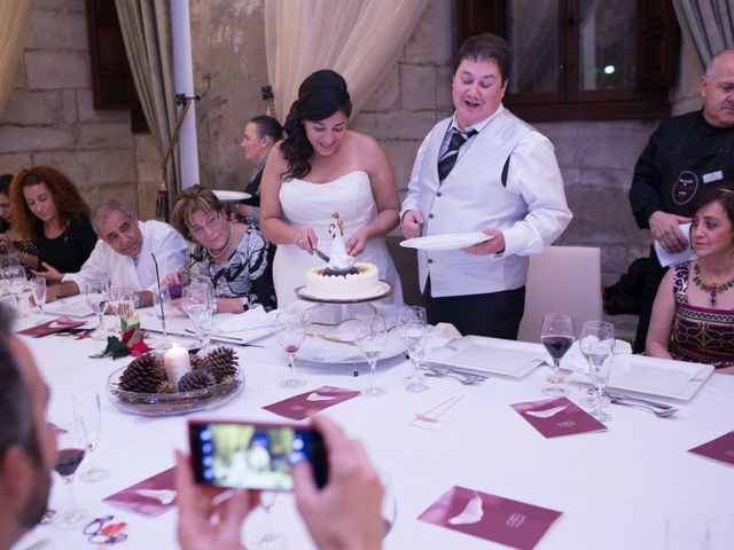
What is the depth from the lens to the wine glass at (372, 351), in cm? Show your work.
Edge pixels: (371, 314), (371, 396)
True size across the line of sight ≈ 20.3 cm
Size in pixels = 396 - 314 = 82 px
Focal length ≈ 740 px
Distance from the camera = focal length × true size / size in pixels = 740 × 20.3 / 82 = 183.2 cm
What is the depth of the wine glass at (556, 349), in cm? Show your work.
Edge pixels: (557, 313), (557, 394)
True size across the line of sight ≈ 19.7 cm
Size in pixels = 394 - 313 = 81 px
Distance from the camera = focal length × true size / size in pixels = 740 × 19.7 / 81 = 180.0 cm
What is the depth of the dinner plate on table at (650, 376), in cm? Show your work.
Edge pixels: (573, 372), (699, 390)
True size across the line of sight ≈ 31.6 cm
Size in pixels = √((699 - 573)² + (390 - 372)²) = 127 px
Distance from the camera = focal length × true size / size in pixels = 740 × 31.6 / 127 = 184.1 cm
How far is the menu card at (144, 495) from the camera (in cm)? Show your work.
Edge pixels: (103, 501), (174, 469)
True size across the line of sight ≈ 14.1 cm
Size in pixels = √((174 - 103)² + (501 - 469)²) = 78 px
Distance from the camera = focal length × true size / size in pixels = 740 × 14.1 / 78 = 133.8 cm
